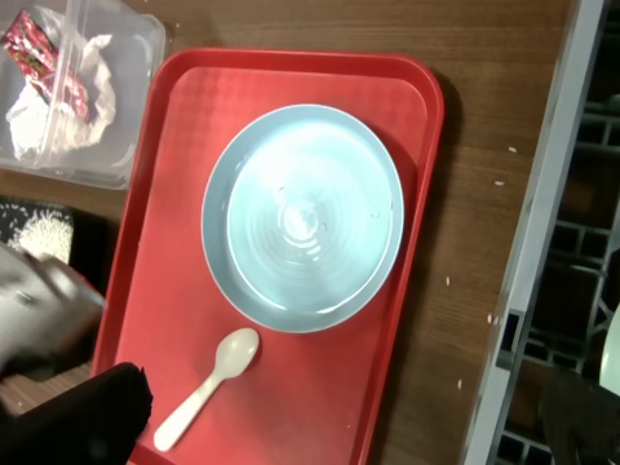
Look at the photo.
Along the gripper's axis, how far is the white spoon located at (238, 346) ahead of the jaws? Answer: About 22.0 cm along the axis.
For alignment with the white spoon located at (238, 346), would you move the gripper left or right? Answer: Confirmed: left.
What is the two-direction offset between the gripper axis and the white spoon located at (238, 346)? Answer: Go 9.3 cm left and 17.3 cm down.
